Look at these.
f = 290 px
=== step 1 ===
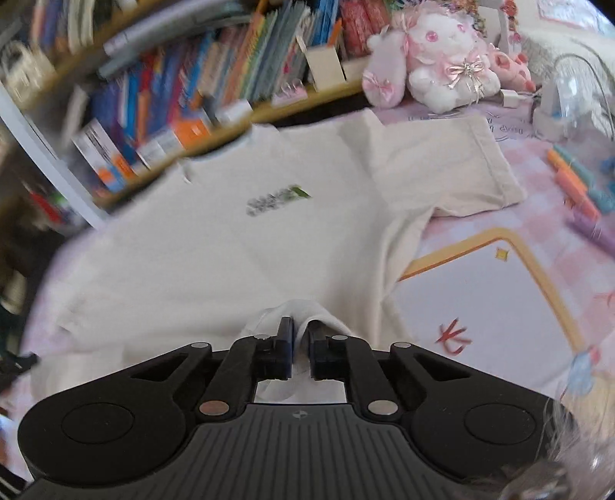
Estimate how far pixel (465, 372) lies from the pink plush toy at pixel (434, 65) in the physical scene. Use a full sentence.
A straight line from the pink plush toy at pixel (434, 65) to pixel (465, 372) would be 0.382 meters long.
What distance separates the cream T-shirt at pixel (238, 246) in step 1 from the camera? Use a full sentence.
The depth of the cream T-shirt at pixel (238, 246) in step 1 is 0.325 meters.
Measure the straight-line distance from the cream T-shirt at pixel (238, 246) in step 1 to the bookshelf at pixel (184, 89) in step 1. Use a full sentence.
The cream T-shirt at pixel (238, 246) in step 1 and the bookshelf at pixel (184, 89) in step 1 sit about 0.313 meters from each other.
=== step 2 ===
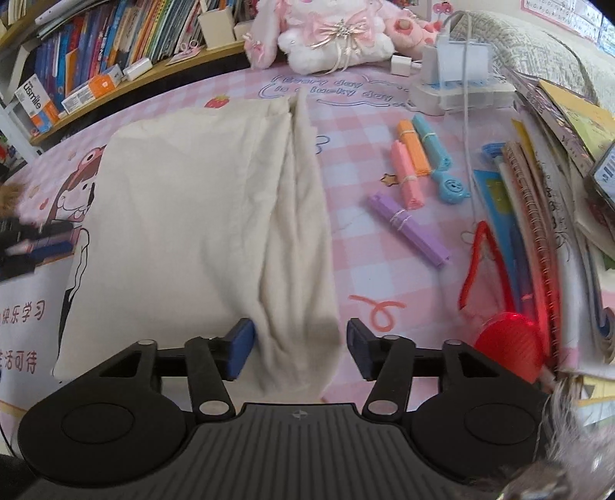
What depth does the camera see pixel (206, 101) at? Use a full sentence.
Pixel (206, 101) has a depth from the camera of 0.359 meters.
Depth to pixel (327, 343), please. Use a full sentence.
The depth of pixel (327, 343) is 0.166 meters.
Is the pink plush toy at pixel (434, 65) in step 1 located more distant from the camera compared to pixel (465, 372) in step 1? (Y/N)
Y
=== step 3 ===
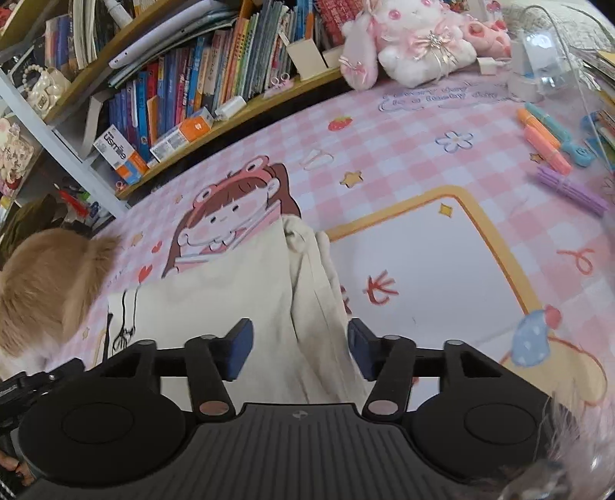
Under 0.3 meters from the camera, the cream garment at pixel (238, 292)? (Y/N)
Y
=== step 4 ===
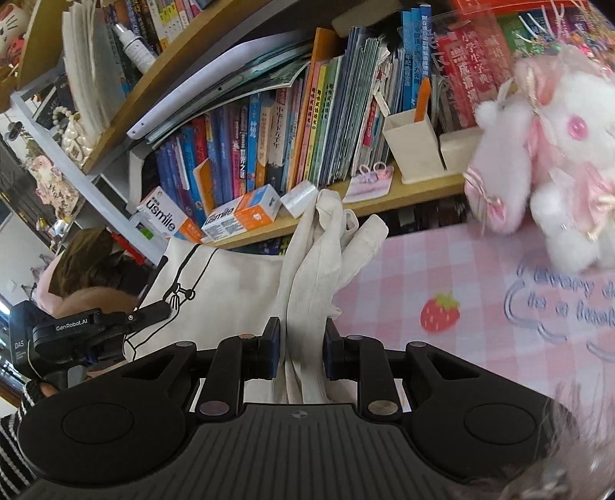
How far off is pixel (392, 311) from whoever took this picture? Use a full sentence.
The picture puts pixel (392, 311) at a depth of 0.267 meters.
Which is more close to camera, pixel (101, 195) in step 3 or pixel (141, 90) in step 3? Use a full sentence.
Of pixel (101, 195) in step 3 and pixel (141, 90) in step 3, the camera is closer to pixel (141, 90) in step 3.
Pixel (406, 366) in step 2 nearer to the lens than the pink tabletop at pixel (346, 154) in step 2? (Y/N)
Y
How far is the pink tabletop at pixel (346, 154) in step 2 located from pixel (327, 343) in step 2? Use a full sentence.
distance from the pink tabletop at pixel (346, 154) in step 2 to pixel (327, 343) in step 2 is roughly 0.180 meters
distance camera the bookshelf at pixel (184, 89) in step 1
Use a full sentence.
From where the picture was taken, the bookshelf at pixel (184, 89) in step 1 is about 0.401 meters away.
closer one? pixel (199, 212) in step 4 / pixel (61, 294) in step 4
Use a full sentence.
Of the two, pixel (199, 212) in step 4 and pixel (61, 294) in step 4, the one nearest the camera is pixel (199, 212) in step 4.
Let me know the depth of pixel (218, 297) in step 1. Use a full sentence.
Pixel (218, 297) in step 1 sits 0.269 meters from the camera.
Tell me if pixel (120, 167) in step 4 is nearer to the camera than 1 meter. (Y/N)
Y
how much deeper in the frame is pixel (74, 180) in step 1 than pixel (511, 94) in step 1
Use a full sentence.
Seen from the camera, pixel (74, 180) in step 1 lies further off than pixel (511, 94) in step 1 by about 0.166 meters.
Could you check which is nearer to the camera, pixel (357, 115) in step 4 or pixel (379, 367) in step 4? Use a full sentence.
Of the two, pixel (357, 115) in step 4 and pixel (379, 367) in step 4, the one nearest the camera is pixel (379, 367) in step 4.
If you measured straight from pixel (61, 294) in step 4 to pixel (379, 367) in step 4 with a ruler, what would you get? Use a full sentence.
The 3D distance between pixel (61, 294) in step 4 and pixel (379, 367) in step 4 comes to 0.932 meters.
